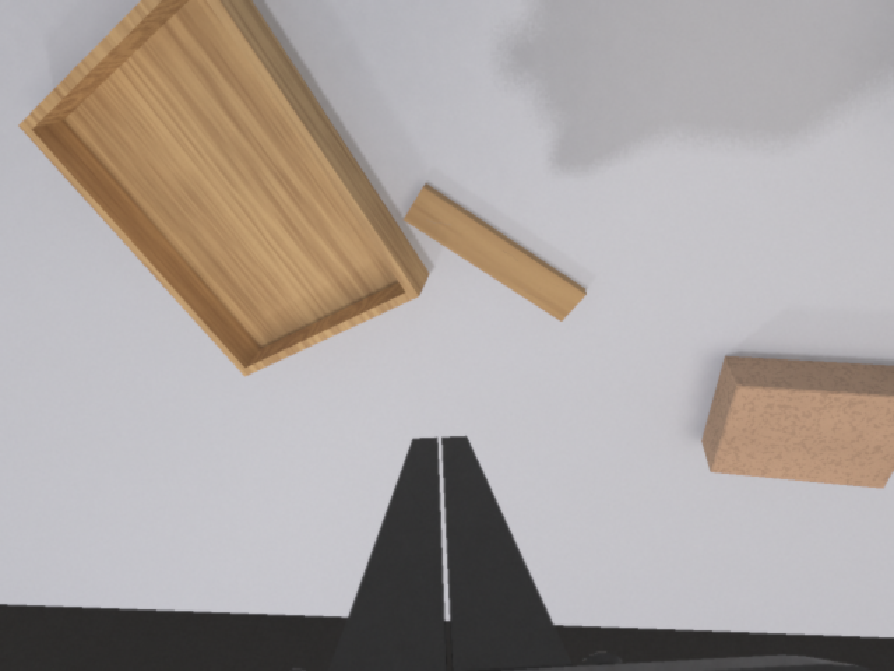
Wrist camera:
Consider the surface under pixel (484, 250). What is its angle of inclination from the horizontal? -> 0 degrees
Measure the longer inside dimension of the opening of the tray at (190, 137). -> 15 cm
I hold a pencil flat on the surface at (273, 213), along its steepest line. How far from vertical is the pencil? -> 90 degrees
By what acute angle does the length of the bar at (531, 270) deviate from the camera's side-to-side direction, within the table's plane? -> 31 degrees
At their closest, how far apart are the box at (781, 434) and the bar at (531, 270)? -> 8 cm
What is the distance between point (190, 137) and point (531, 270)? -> 18 cm
